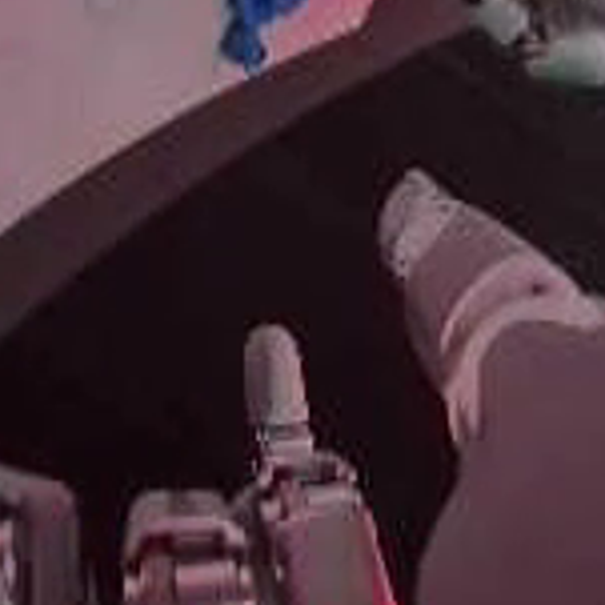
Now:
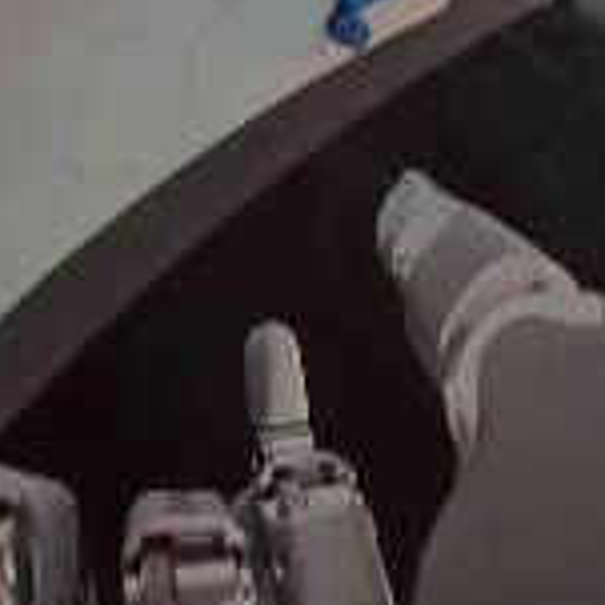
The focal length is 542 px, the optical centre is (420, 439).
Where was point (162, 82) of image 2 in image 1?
[31, 108]
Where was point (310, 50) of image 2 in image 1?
[204, 69]
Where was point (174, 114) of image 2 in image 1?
[48, 139]
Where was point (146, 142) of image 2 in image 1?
[18, 169]
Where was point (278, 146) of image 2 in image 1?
[174, 166]
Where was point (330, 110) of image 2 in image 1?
[232, 129]
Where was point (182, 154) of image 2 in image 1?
[60, 179]
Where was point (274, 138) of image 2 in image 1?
[169, 158]
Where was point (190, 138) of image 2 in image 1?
[68, 163]
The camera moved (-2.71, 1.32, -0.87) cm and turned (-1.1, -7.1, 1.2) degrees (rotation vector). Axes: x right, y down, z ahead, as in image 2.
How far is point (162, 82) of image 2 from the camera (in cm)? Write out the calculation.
In image 1: (31, 108)
Lens distortion: too large to triangulate
Depth: about 19.0 cm
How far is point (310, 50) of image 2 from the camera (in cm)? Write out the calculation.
In image 1: (204, 69)
Lens distortion: too large to triangulate
Depth: about 27.6 cm
